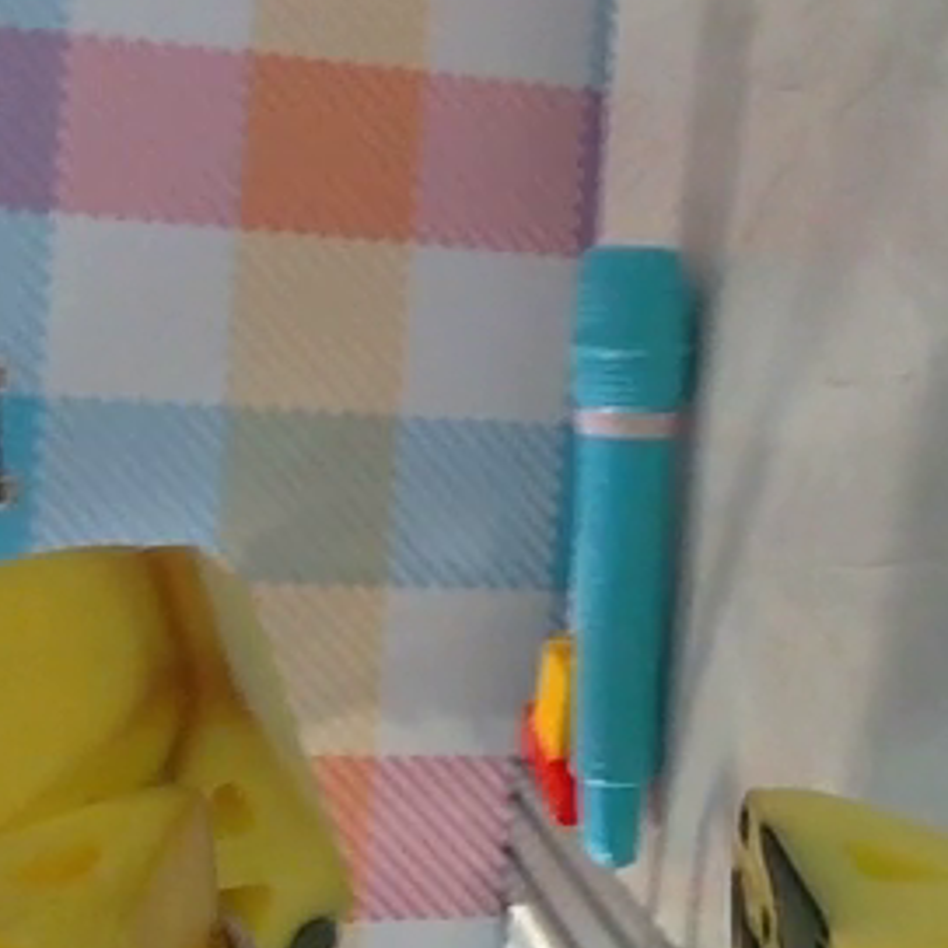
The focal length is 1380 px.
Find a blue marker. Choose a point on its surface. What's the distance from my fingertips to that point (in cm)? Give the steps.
Where the fingertips would meet: at (470, 858), depth ≈ 9.3 cm
Blue marker: at (631, 302), depth ≈ 49.7 cm
Forward = object depth - fingertip depth = 49.7 - 9.3 = 40.4 cm
Right of the fingertips ≈ 6.4 cm
Down from the fingertips ≈ -4.9 cm
Total distance = √(forward² + right² + down²) = √(40.4² + 6.4² + (-4.9)²) = 41.2 cm
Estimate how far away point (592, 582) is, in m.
0.51
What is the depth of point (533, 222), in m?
0.70
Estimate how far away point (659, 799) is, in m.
0.52
